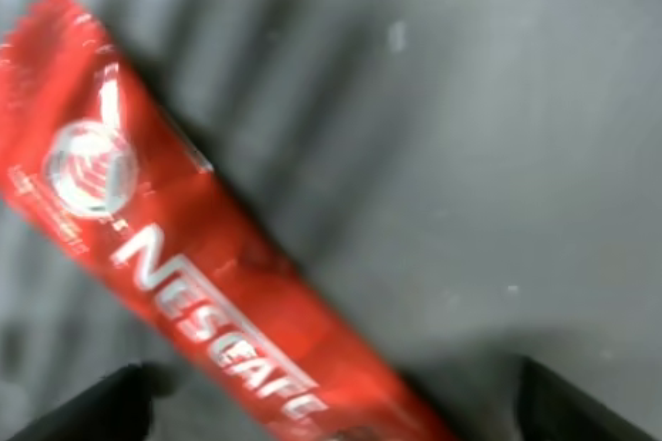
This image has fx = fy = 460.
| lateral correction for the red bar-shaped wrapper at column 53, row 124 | Left |
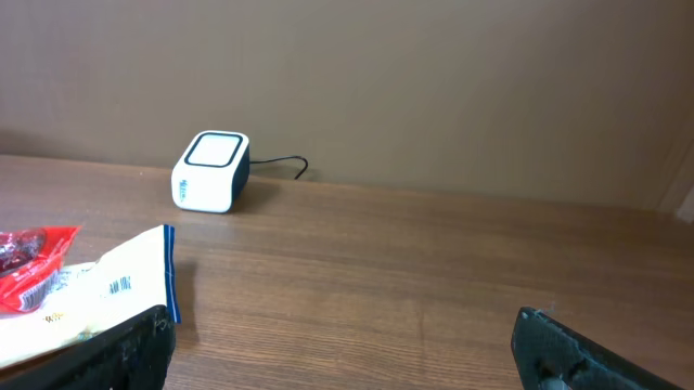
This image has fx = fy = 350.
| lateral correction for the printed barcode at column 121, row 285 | Left |
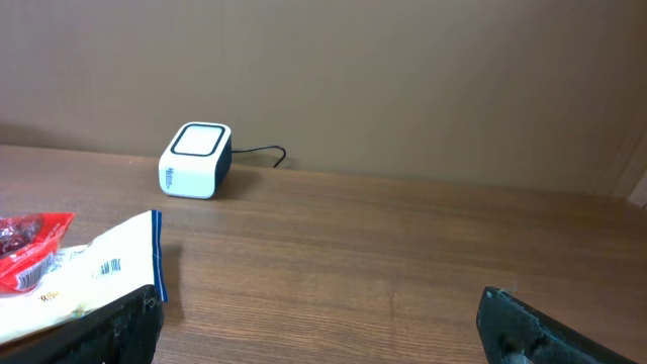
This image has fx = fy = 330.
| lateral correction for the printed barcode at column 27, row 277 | Left |
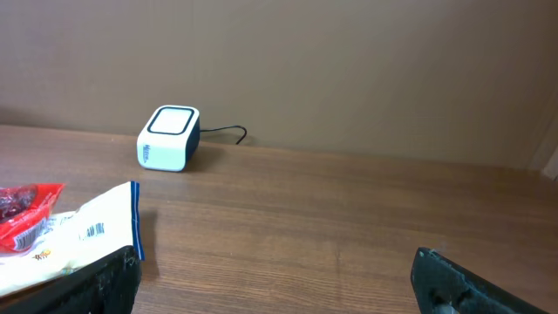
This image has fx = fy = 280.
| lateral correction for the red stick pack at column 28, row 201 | Left |
